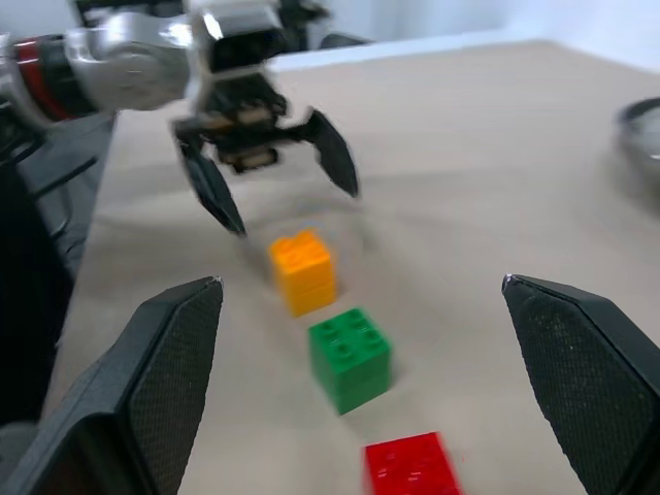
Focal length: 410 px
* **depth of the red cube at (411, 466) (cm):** 14.9
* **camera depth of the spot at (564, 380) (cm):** 7.7
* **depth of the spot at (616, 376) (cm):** 6.4
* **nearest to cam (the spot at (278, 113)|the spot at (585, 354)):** spot at (585, 354)
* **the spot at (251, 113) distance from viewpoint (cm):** 27.0
